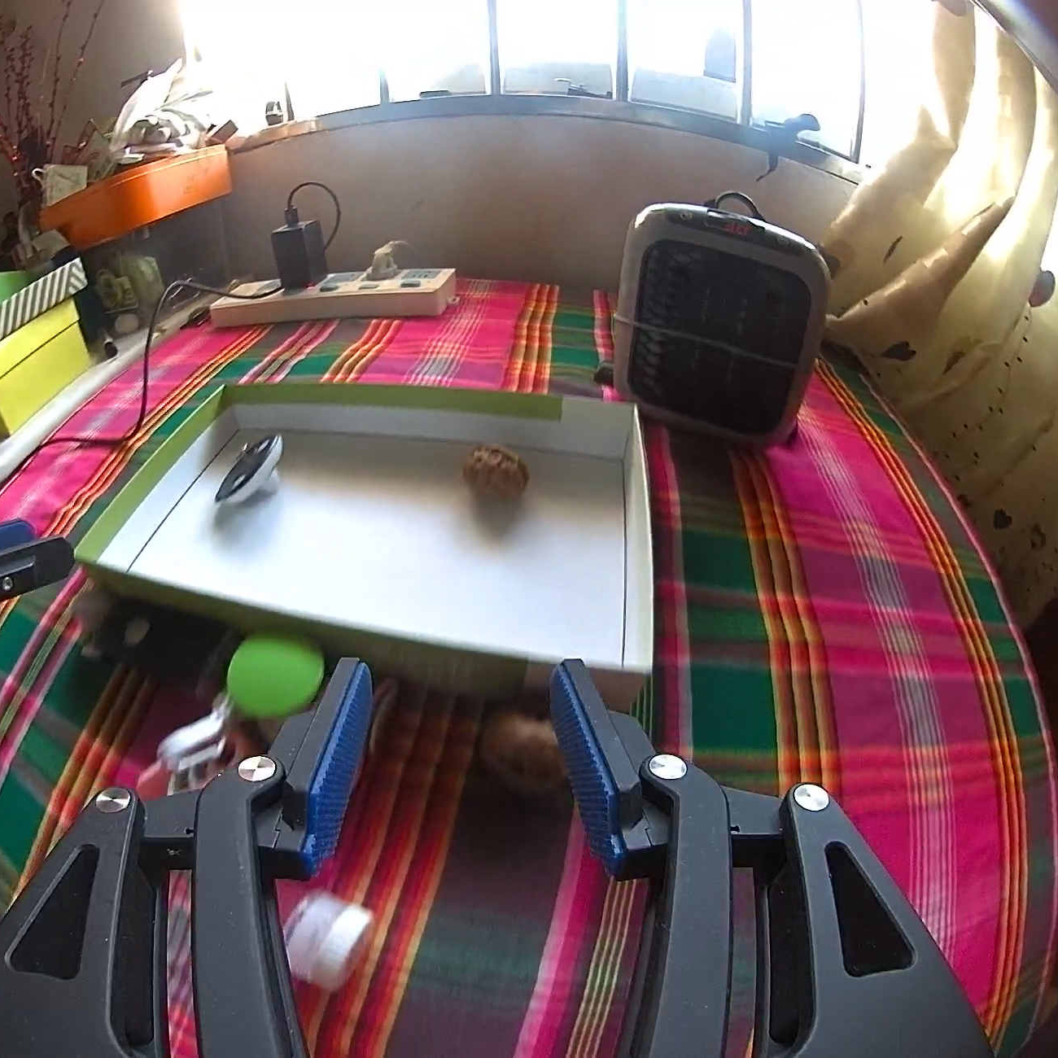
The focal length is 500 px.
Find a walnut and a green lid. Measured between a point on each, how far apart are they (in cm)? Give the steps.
Walnut: pixel (496, 468), depth ≈ 21.7 cm
Green lid: pixel (275, 675), depth ≈ 14.5 cm
Gap across the image ≈ 10.4 cm
Depth gap = 21.7 − 14.5 = 7.2 cm
Straight-line distance = √(gap across the image² + depth gap²) = √(10.4² + 7.2²) = 12.6 cm
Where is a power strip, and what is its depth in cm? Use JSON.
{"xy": [338, 295], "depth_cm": 40.8}
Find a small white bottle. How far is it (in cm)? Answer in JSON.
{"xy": [330, 935], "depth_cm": 9.5}
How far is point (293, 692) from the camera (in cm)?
14.1
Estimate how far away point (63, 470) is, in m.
0.290
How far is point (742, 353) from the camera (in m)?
0.216
